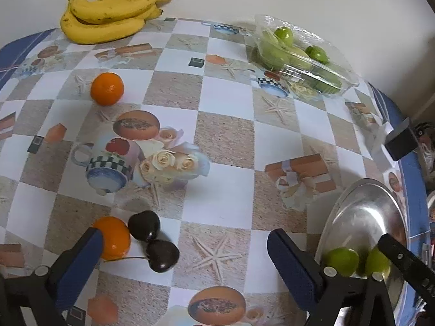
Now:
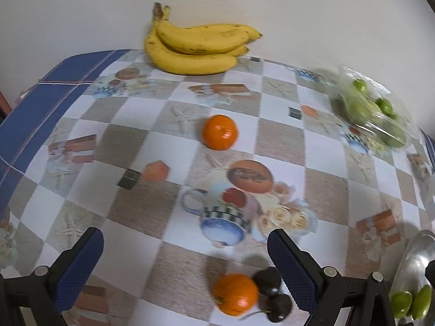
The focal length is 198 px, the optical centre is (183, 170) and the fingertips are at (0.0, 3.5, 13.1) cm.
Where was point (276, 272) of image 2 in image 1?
[153, 216]
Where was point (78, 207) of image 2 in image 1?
[1, 177]
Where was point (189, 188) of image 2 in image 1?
[79, 143]
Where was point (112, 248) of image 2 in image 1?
[23, 206]
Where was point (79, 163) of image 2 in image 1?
[2, 139]
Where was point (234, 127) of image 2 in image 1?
[119, 82]
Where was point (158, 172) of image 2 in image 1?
[57, 134]
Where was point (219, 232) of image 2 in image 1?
[101, 180]
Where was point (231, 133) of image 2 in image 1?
[114, 87]
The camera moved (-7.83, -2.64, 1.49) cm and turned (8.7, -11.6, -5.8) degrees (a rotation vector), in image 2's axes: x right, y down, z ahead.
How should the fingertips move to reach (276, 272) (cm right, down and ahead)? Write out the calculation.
Same point in image 1: (153, 216)
Lens distortion: too large to triangulate
Estimated depth ~ 13.7 cm
Right of the camera ~ 7.8 cm
Down from the camera ~ 8.5 cm
From the fingertips = (right, down, depth) - fingertips = (7.8, 8.5, 13.7) - (0.0, 3.5, 13.1) = (7.8, 5.0, 0.6) cm
Between the fingers? no
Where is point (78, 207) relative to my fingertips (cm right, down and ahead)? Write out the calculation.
Same point in image 1: (1, 177)
Lens distortion: too large to triangulate
Estimated depth ~ 20.5 cm
Right of the camera ~ -12.3 cm
Down from the camera ~ 4.3 cm
From the fingertips = (right, down, depth) - fingertips = (-12.3, 4.3, 20.5) - (0.0, 3.5, 13.1) = (-12.3, 0.8, 7.4) cm
Between the fingers? no
